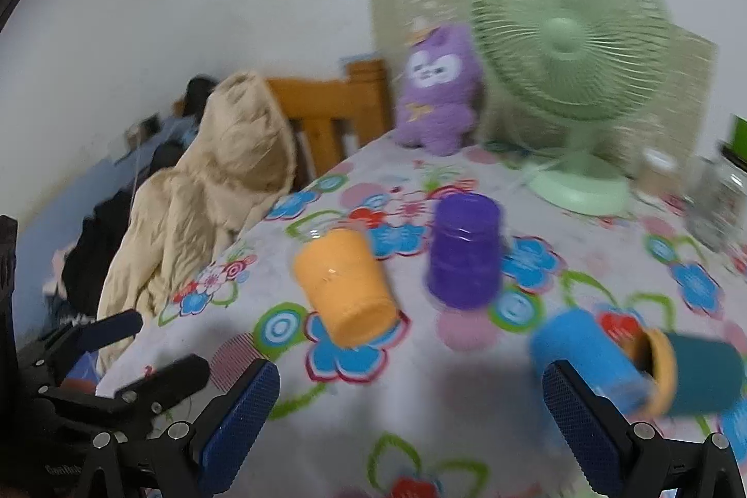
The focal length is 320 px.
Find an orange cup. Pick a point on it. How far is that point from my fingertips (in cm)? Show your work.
Where the fingertips would meet: pixel (412, 359), depth ≈ 12.9 cm
Orange cup: pixel (348, 288), depth ≈ 21.6 cm
Forward = object depth − fingertip depth = 21.6 − 12.9 = 8.7 cm
Right of the fingertips ≈ -4.3 cm
Down from the fingertips ≈ -2.5 cm
Straight-line distance = √(forward² + right² + down²) = √(8.7² + (-4.3)² + (-2.5)²) = 10.0 cm
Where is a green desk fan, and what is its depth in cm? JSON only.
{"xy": [573, 74], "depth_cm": 22.9}
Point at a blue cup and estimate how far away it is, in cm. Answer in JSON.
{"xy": [594, 363], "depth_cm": 14.9}
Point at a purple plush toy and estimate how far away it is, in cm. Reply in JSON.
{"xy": [439, 89], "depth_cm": 42.0}
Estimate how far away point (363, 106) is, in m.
0.552
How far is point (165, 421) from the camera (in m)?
0.189
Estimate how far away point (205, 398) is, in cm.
20.8
